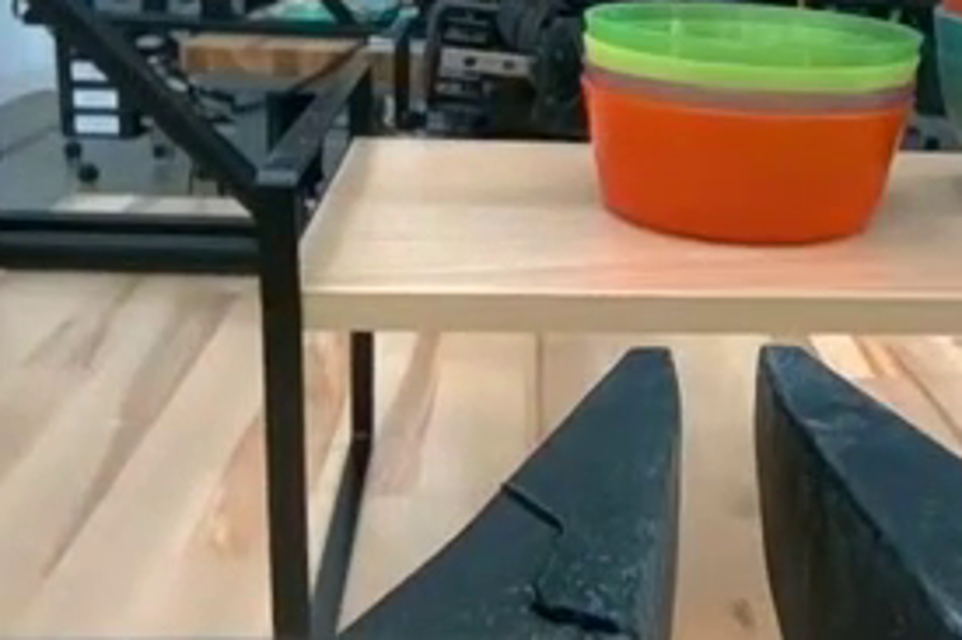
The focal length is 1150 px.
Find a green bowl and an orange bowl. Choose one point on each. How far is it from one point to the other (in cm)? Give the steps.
Green bowl: pixel (788, 78), depth: about 35.2 cm
Orange bowl: pixel (764, 180), depth: about 36.4 cm
Difference across the image: about 3.1 cm
Depth difference = 36.4 - 35.2 = 1.2 cm
Straight-line distance = sqrt(difference across the image^2 + depth difference^2) = sqrt(3.1^2 + 1.2^2) = 3.3 cm
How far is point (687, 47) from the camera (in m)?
0.360
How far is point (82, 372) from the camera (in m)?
0.601
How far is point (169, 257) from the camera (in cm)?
76.2
